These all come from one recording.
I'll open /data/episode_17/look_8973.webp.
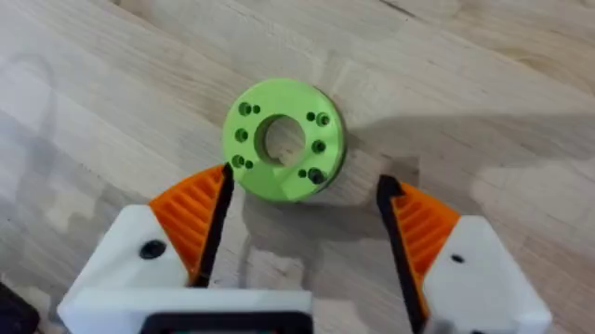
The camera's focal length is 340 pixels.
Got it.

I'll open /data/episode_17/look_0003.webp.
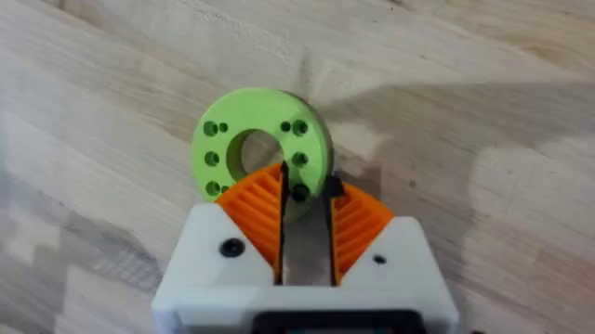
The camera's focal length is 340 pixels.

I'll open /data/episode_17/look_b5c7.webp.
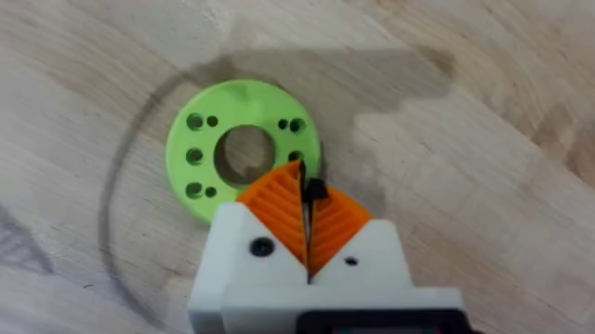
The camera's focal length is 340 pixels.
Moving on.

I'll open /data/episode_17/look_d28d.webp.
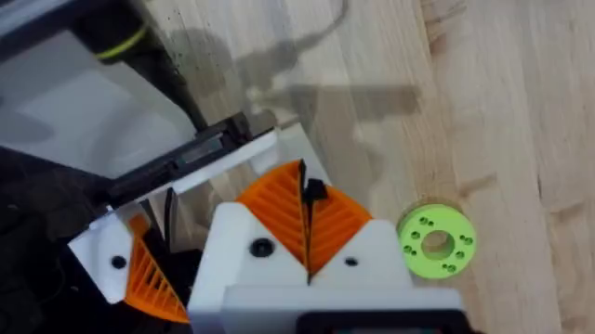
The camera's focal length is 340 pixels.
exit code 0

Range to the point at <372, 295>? 4.3 in
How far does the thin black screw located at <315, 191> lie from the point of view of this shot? 7.0 in
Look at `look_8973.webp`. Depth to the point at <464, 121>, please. 9.0 in
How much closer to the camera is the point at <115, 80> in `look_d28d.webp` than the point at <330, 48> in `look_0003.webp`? 2.2 in
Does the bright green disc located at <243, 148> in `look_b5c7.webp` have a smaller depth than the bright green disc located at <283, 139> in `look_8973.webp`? Yep
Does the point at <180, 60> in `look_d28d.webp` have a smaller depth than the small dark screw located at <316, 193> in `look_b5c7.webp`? Nope
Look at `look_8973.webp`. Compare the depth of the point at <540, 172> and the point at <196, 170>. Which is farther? The point at <196, 170>
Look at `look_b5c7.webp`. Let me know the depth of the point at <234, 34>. 8.0 in
